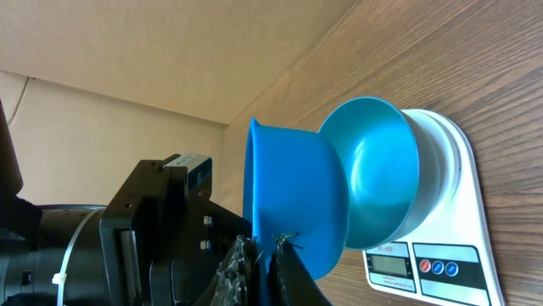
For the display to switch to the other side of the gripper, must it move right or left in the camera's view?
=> Left.
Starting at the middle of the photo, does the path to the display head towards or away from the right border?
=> Towards.
